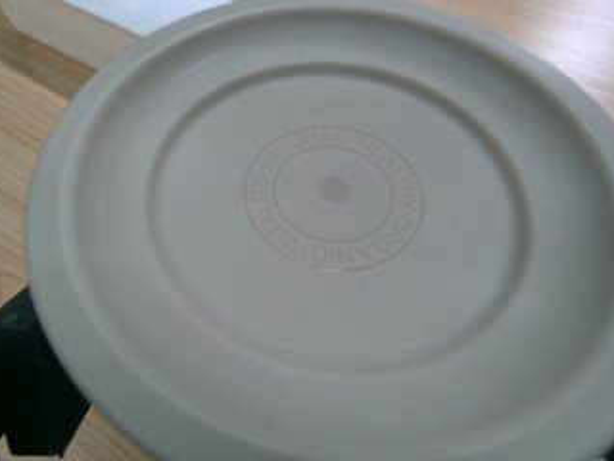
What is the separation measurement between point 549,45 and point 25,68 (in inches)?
13.16

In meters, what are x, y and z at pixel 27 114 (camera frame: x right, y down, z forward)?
(-0.156, -0.065, 0.218)

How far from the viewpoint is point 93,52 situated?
0.698 ft

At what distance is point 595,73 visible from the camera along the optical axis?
0.27 meters

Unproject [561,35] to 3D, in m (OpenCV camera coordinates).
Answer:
(0.169, -0.130, 0.293)

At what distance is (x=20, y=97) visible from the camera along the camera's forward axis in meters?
0.23

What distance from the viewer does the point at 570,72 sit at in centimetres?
26.9

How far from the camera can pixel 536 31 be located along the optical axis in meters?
0.29

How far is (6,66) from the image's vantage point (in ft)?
0.79

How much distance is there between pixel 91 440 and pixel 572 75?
1.032ft

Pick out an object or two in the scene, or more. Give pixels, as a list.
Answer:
- beige dish (344,231)

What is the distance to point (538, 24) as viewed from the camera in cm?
30.0

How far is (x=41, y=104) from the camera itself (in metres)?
0.22
